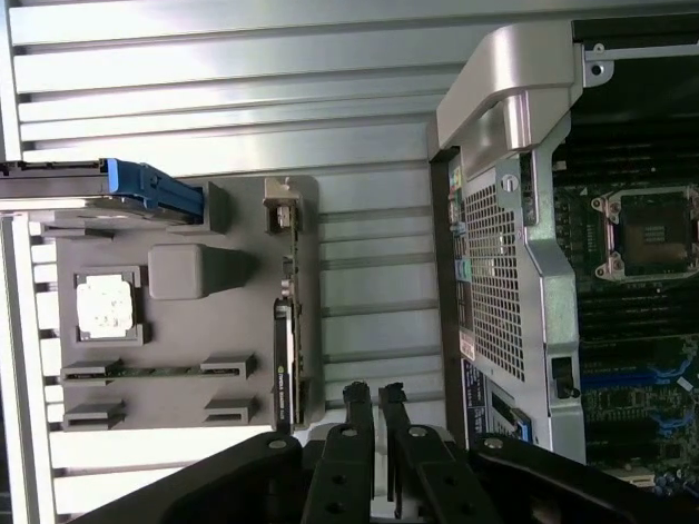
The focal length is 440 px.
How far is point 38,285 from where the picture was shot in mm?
371

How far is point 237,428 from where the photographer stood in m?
0.372

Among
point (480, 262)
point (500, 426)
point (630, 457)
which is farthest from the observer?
point (630, 457)

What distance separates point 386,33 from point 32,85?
11.93 inches

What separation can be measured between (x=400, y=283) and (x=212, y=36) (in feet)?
0.863

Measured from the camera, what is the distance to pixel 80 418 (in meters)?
0.343

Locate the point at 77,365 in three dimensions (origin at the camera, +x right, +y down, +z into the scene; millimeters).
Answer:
(-217, 83, 346)

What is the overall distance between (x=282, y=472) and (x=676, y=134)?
409 mm

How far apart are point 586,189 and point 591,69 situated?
17.0cm

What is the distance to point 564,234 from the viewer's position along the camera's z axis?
354 mm

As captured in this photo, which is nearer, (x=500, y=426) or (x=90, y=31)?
(x=500, y=426)

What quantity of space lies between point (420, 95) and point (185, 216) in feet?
0.709

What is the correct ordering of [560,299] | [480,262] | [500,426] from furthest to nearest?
[500,426]
[480,262]
[560,299]

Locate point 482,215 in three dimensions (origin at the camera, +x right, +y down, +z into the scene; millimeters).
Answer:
(86, -30, 282)

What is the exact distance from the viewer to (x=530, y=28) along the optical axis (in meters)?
0.203

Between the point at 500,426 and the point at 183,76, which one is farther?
the point at 183,76

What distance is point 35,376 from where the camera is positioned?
14.56 inches

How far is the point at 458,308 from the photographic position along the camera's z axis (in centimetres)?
35.4

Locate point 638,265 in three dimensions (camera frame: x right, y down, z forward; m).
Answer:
(0.237, 0.003, 0.355)

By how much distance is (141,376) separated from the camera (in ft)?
1.118

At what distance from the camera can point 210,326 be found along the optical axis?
1.197ft

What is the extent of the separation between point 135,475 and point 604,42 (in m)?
0.451

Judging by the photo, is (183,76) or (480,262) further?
(183,76)
